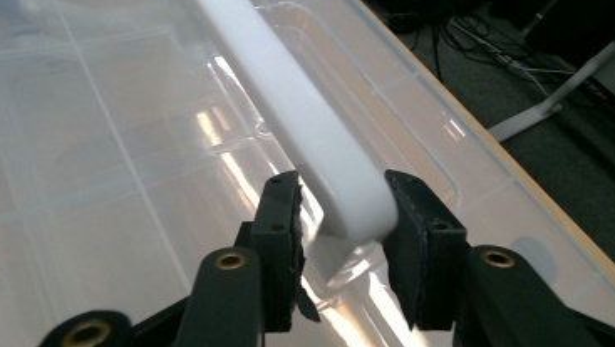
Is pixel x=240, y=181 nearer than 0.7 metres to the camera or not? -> Yes.
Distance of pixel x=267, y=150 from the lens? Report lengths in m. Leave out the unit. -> 0.340
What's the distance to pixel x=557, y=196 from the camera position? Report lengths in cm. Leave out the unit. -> 133.1
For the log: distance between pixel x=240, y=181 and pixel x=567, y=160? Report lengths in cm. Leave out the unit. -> 157.8
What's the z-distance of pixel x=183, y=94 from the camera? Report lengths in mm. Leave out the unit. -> 353
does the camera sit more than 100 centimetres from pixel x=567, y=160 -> Yes.
